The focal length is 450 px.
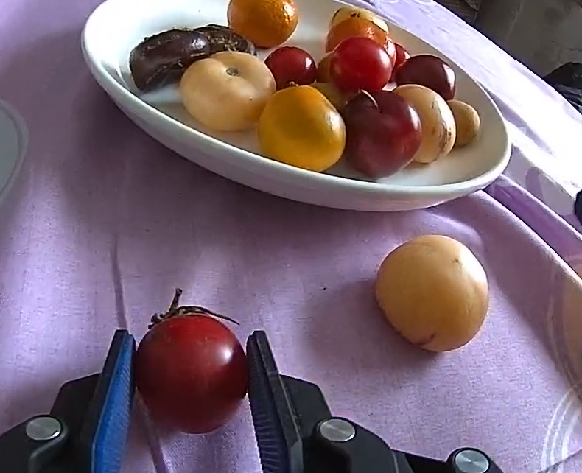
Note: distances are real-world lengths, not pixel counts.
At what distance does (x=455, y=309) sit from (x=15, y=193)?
178 mm

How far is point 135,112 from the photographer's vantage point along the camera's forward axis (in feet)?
0.54

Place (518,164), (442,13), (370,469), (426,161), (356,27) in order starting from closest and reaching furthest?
(370,469) → (426,161) → (356,27) → (518,164) → (442,13)

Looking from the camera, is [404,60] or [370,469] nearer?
[370,469]

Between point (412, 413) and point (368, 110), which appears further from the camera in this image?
point (368, 110)

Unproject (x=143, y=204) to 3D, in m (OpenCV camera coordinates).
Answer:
(-0.060, -0.013, 0.178)

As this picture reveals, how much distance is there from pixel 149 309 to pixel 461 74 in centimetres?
27.2

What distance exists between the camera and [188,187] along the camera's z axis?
192mm

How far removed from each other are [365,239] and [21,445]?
164mm

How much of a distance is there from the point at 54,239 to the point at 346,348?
0.12m

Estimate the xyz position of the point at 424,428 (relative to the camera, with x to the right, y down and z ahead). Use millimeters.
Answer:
(50, 67, 146)

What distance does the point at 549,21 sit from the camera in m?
1.33

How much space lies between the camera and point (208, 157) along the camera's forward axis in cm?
16.2

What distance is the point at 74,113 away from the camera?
20.8 centimetres

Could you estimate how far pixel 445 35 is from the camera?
506mm

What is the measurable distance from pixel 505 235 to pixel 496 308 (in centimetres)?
4.5

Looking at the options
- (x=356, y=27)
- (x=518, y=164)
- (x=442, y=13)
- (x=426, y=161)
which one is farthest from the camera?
(x=442, y=13)

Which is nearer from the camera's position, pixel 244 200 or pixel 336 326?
pixel 336 326

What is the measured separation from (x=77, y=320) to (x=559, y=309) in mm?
221

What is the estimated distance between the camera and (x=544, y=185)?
0.29 m

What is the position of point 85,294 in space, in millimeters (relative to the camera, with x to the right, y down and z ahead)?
(-69, 20, 142)

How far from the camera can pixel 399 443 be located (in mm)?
140

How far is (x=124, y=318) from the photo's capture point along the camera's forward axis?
142 millimetres
